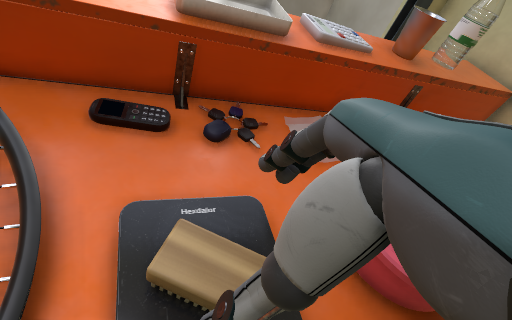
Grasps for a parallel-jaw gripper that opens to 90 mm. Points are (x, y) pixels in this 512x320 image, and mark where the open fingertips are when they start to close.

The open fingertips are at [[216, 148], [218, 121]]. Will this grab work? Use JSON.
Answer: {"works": true}

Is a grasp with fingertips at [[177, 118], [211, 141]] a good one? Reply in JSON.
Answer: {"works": false, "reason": "finger_hits_object"}

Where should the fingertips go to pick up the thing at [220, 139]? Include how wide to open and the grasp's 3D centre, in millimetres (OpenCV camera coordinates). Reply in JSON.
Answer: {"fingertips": [[204, 122], [232, 145]], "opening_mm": 64, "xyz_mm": [-62, -43, 461]}

